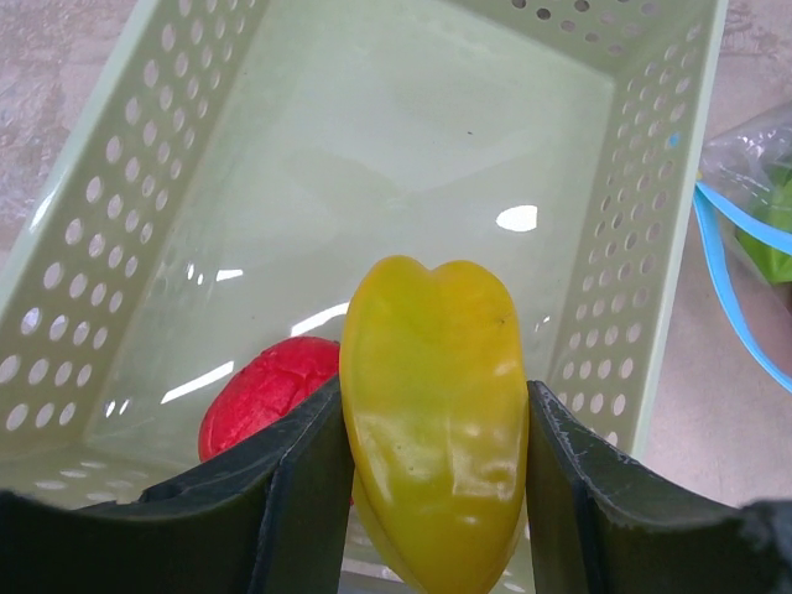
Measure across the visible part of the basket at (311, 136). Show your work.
Real size: about 22.1 cm
Opposite edges: (12, 253), (680, 253)
Apparent size = 680 - 12 = 668 px
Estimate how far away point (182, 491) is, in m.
0.071
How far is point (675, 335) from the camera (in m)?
0.303
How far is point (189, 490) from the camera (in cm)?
7.2
